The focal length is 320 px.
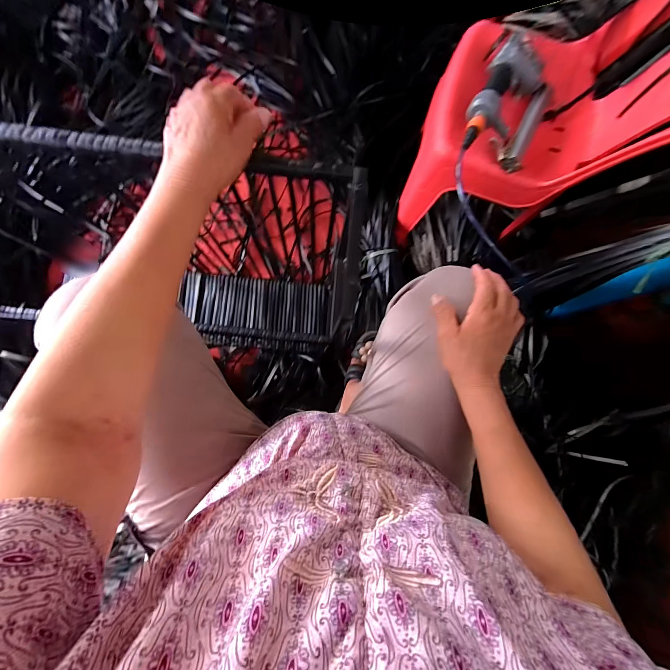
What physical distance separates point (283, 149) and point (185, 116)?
713 millimetres

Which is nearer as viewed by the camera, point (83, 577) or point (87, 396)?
point (83, 577)

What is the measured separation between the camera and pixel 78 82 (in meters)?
0.887

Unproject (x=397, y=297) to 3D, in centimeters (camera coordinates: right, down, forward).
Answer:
(9.7, -5.7, 48.7)

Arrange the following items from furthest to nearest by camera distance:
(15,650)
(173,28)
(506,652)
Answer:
(173,28) → (506,652) → (15,650)

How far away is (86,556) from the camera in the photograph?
18.2cm

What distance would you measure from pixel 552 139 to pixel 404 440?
2.384 ft

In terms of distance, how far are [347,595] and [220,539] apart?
91 mm

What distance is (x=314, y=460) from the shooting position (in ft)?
0.972

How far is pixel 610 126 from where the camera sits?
0.590 meters

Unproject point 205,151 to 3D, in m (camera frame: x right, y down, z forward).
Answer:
(-0.118, -0.166, 0.286)

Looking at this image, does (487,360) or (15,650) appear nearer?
(15,650)

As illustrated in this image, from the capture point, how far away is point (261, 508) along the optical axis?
0.242 meters

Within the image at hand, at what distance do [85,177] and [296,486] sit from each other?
1027 millimetres

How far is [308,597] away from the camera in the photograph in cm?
18.4

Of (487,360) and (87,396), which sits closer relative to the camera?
(87,396)

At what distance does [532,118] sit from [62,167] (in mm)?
1116

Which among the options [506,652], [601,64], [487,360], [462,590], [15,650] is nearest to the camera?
[15,650]

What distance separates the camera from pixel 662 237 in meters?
0.484

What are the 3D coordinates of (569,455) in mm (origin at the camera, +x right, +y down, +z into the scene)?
(576, 295, 774)

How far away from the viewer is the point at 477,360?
362mm

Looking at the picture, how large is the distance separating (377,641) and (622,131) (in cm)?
83.1

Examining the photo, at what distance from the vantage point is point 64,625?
0.535ft
